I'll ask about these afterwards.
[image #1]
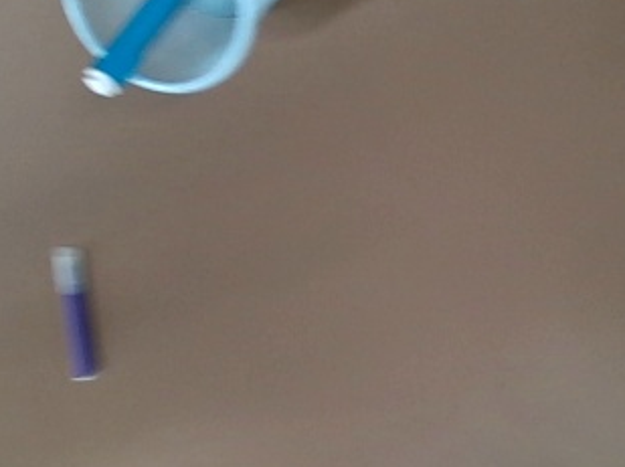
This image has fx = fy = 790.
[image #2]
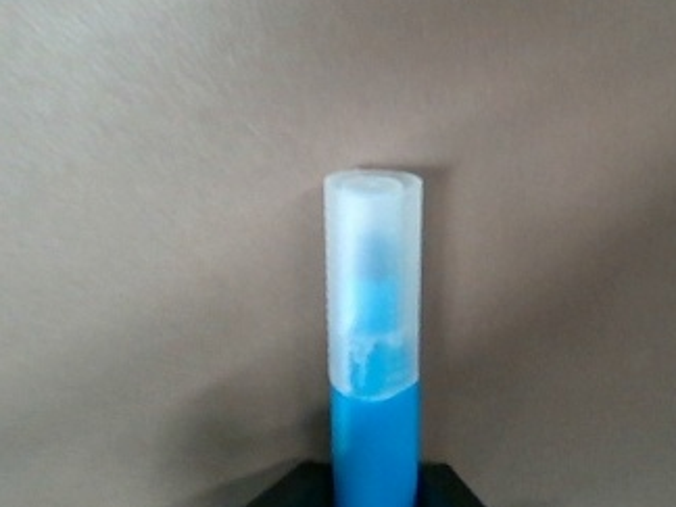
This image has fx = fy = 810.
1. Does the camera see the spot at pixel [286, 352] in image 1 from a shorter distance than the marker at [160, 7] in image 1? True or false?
false
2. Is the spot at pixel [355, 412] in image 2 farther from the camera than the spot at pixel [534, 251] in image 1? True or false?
false
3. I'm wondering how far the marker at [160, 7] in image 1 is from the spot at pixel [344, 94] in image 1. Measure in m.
0.129
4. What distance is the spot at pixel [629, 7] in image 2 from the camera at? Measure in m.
0.125
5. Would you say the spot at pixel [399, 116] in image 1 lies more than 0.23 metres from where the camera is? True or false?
true
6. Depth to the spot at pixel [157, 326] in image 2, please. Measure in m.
0.154
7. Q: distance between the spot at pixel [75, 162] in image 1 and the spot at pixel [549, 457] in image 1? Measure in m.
0.421
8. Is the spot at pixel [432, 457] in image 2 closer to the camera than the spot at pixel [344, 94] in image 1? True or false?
true
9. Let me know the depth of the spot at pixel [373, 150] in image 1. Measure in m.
0.491
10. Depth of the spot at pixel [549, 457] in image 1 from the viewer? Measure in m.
0.605
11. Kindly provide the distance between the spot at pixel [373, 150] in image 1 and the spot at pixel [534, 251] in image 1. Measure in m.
0.124
